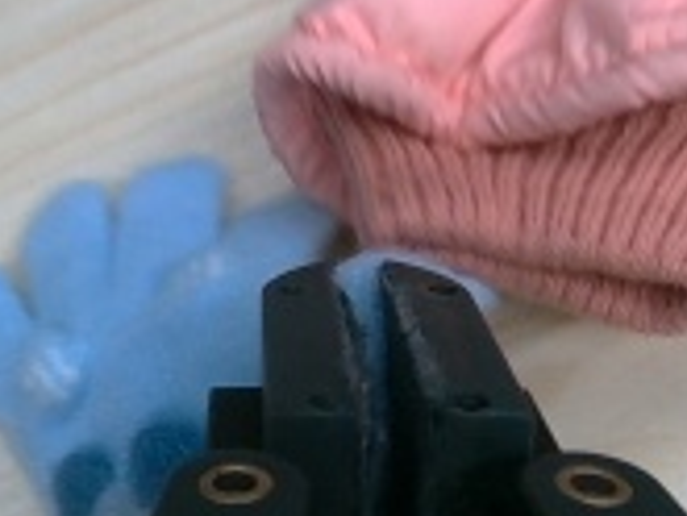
Query: Estimate the distance between the camera and point (68, 376). Answer in mm.
Result: 158
Query: Estimate the distance between the camera and point (451, 443). Answer in mm.
Result: 79
Query: Estimate the distance between the camera and point (393, 293). Answer in mm.
Result: 108
Query: Estimate the distance between the camera and point (214, 268). Answer in mm.
Result: 166
Query: Estimate the distance between the camera and point (156, 135). Answer in mm.
Result: 181
Query: Estimate the distance between the camera and point (210, 351). Answer in mm.
Result: 157
